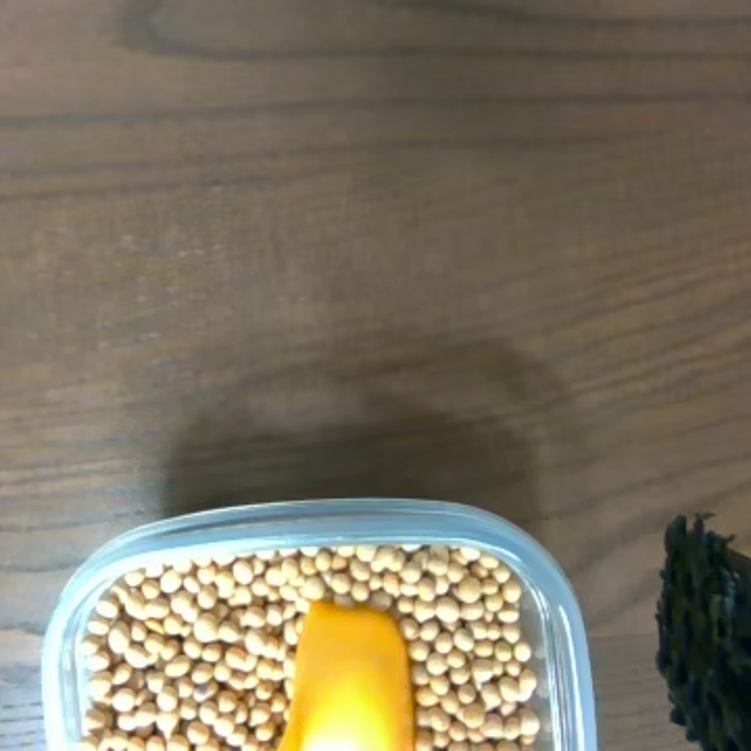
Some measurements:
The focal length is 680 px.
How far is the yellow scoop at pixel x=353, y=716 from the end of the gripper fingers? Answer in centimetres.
10.9 centimetres.
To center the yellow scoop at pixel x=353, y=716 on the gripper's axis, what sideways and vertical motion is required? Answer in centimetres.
Right by 1.5 centimetres and down by 9.2 centimetres.
